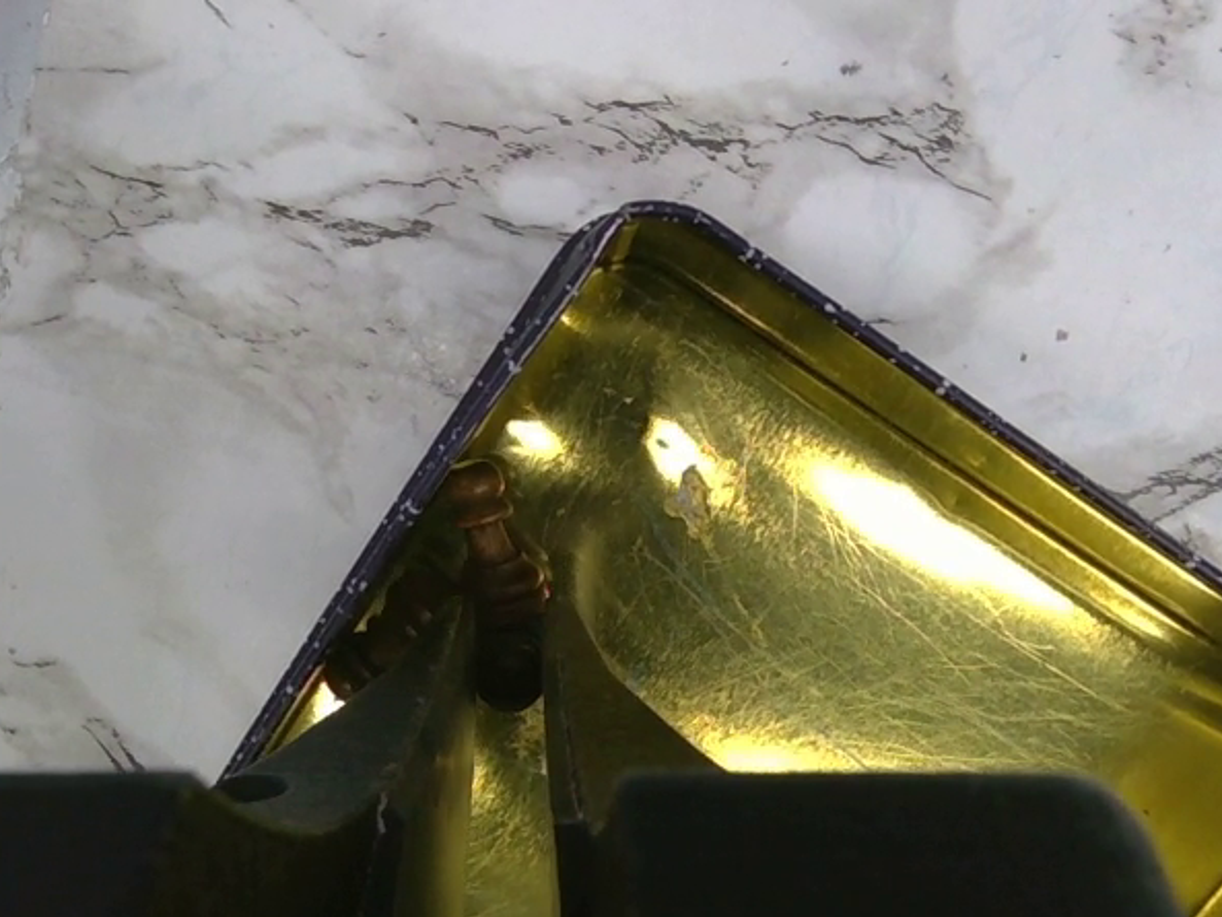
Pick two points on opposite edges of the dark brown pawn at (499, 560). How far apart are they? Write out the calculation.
True size ≈ 4.2 cm
Edge pixels: (483, 462), (525, 708)
Size in the image = √((525 − 483)² + (708 − 462)²) = 250 px
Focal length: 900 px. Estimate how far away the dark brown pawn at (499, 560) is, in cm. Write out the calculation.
Depth = focal length × true size / size in the image = 900 × 4.2 / 250 = 15.1 cm
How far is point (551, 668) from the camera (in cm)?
10.9
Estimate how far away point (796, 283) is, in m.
0.110
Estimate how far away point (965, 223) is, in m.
0.161
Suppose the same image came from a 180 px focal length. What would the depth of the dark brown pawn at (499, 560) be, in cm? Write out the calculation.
Depth = focal length × true size / size in the image = 180 × 4.2 / 250 = 3.0 cm
